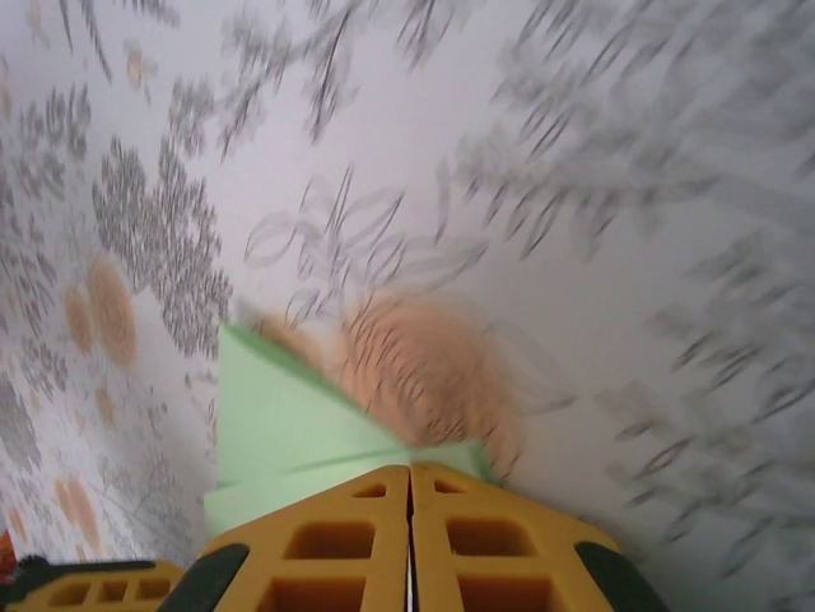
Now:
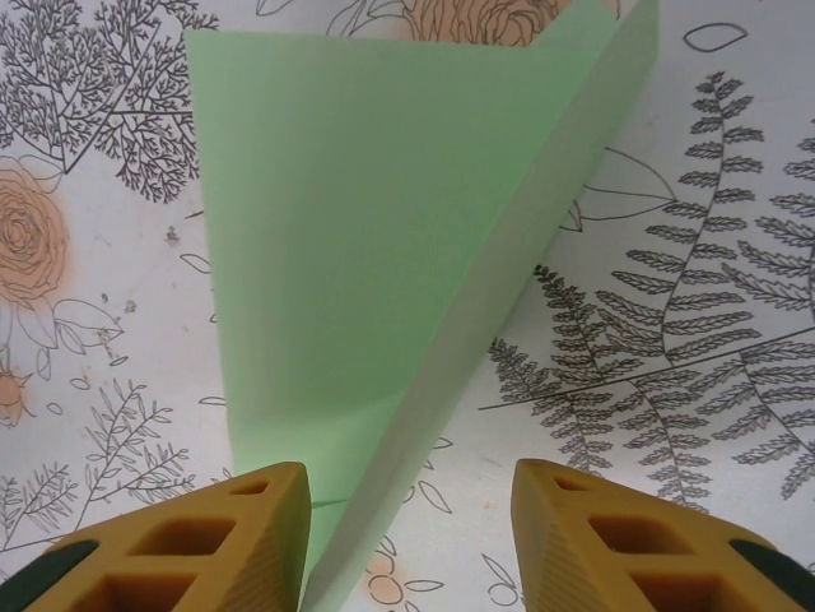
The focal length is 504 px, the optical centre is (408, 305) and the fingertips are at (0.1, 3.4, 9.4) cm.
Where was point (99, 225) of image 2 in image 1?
[150, 339]
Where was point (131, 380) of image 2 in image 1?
[163, 453]
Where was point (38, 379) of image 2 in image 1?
[119, 411]
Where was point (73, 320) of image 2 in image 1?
[136, 390]
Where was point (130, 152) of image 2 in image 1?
[167, 306]
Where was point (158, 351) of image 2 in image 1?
[176, 447]
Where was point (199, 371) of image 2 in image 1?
[196, 479]
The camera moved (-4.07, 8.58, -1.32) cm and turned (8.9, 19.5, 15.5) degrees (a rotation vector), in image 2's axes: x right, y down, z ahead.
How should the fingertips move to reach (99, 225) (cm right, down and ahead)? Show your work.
Match in image 1: (150, 339)
Lens distortion: small
With the camera's turn undone = (150, 339) rotated by (-8.9, -19.5, -15.5) degrees = (-101, 562)
Disparity in y = 562 - 225 = 337 px
Pixels from centre = 562 - 305 = 257 px
Depth = (focal length × move down - pixels from centre × move ahead) / disparity = (504 × 8.58 - 257 × (-1.32)) / 337 = (4324.32 - (-339.24)) / 337 = 4663.56 / 337 = 13.8 cm
Right of the camera = (x - centre x) × depth / focal length = (99 - 408) × 13.8 / 504 = -8.5 cm
Down from the camera = (y - centre y) × depth / focal length = (225 - 305) × 13.8 / 504 = -2.2 cm
From the fingertips = (right, down, depth) - fingertips = (-8.5, -2.2, 13.8) - (0.1, 3.4, 9.4) = (-8.6, -5.6, 4.4) cm
Between the fingers? no
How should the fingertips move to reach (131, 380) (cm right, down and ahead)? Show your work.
Match in image 1: (163, 453)
Lens distortion: small
With the camera's turn undone = (163, 453) rotated by (-8.9, -19.5, -15.5) degrees = (-50, 711)
Disparity in y = 711 - 380 = 331 px
Pixels from centre = 711 - 305 = 406 px
Depth = (focal length × move down - pixels from centre × move ahead) / disparity = (504 × 8.58 - 406 × (-1.32)) / 331 = (4324.32 - (-535.92)) / 331 = 4860.24 / 331 = 14.7 cm
Right of the camera = (x - centre x) × depth / focal length = (131 - 408) × 14.7 / 504 = -8.1 cm
Down from the camera = (y - centre y) × depth / focal length = (380 - 305) × 14.7 / 504 = 2.2 cm
From the fingertips = (right, down, depth) - fingertips = (-8.1, 2.2, 14.7) - (0.1, 3.4, 9.4) = (-8.2, -1.2, 5.3) cm
Between the fingers? no
